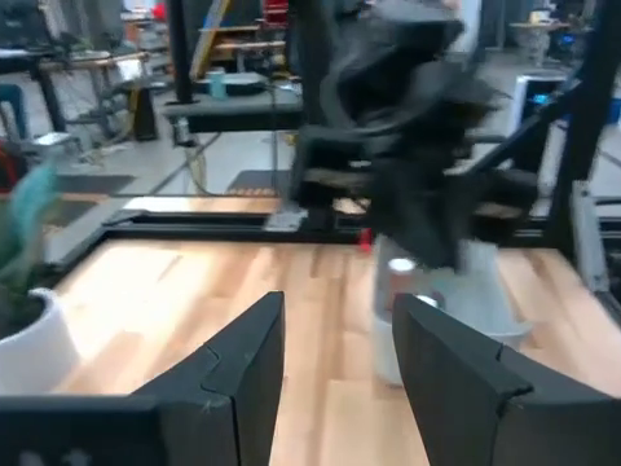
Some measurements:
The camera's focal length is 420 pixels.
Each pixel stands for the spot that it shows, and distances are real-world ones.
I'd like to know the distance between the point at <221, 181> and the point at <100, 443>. It's about 122.2 in.
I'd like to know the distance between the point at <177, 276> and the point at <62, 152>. It's about 162.8 in.
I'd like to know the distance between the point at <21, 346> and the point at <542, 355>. It's about 20.6 in.
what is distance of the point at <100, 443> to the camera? The camera is 1.4 in from the point at <100, 443>.
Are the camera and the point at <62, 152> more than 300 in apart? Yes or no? No.
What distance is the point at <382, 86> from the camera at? 13.2 in, roughly.
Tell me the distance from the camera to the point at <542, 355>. Estimated at 17.4 in.
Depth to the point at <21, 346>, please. The camera is 15.4 in from the point at <21, 346>.
